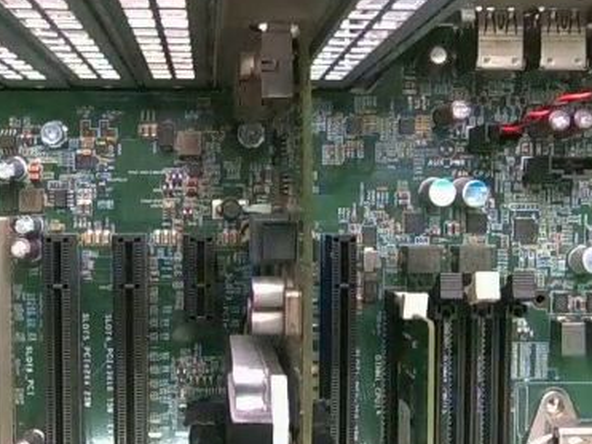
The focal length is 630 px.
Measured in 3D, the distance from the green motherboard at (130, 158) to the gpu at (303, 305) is 3.3 inches.
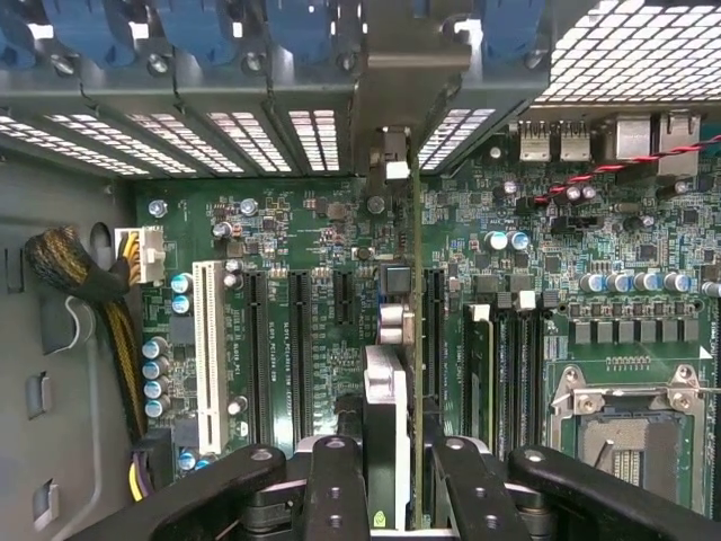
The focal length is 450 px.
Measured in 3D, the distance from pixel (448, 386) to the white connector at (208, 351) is 4.4 inches.
